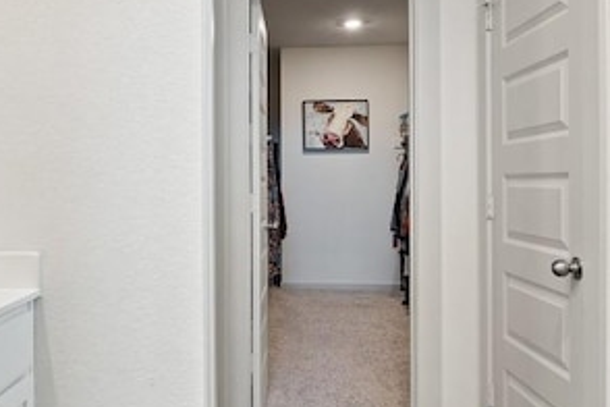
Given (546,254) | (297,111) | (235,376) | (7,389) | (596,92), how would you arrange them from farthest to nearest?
(297,111) > (235,376) > (546,254) > (596,92) > (7,389)

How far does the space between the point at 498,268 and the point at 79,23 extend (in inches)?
70.2

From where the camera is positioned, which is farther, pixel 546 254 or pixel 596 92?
pixel 546 254

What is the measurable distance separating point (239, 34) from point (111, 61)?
125cm

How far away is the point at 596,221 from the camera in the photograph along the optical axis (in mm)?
1818

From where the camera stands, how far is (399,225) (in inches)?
260

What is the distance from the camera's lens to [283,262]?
7.10 m

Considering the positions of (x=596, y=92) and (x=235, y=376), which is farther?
(x=235, y=376)

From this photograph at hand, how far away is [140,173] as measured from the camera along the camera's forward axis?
5.37ft

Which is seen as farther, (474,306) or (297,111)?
(297,111)

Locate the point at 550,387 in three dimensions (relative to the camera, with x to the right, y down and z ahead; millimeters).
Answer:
(740, 568, 2152)

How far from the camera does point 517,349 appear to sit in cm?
244

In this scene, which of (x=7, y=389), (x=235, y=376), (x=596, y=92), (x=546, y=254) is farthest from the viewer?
(x=235, y=376)

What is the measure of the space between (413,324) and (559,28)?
1356 millimetres

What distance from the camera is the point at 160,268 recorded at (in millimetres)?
1637

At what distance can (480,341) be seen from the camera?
2824mm

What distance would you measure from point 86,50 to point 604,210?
1.38 meters

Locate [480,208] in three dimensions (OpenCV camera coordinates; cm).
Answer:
(69, 2, 281)

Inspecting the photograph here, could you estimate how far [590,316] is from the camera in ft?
6.11

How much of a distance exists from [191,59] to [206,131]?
19 cm

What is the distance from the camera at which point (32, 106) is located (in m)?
1.63

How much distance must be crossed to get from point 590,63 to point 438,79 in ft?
3.46

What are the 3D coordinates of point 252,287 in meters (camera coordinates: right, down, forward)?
(-0.24, 0.37, 2.85)
